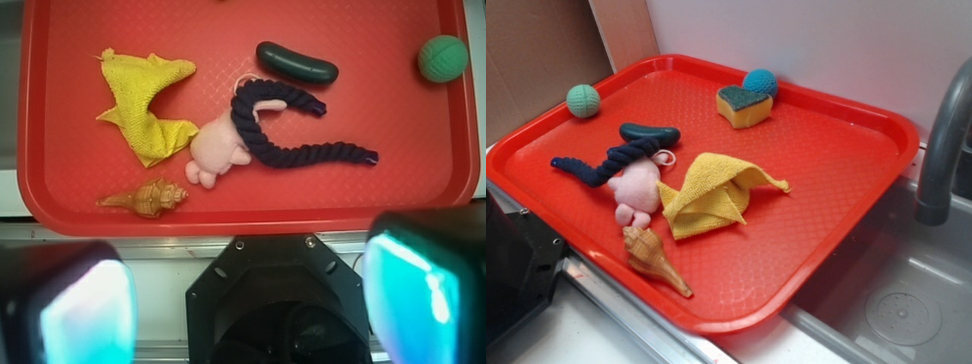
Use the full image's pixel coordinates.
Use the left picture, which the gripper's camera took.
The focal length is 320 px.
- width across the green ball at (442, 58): 41 millimetres
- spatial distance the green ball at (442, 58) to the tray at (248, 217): 216 millimetres
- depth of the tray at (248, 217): 279 millimetres
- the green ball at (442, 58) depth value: 267 millimetres
